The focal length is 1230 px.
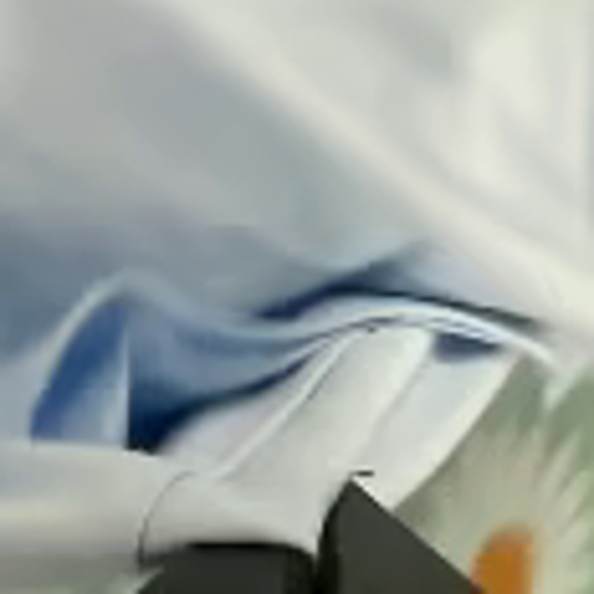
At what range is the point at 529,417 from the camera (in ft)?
1.587

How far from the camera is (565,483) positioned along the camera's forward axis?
502 mm

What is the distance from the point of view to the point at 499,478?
473 millimetres

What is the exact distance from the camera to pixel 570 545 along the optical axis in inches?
19.92
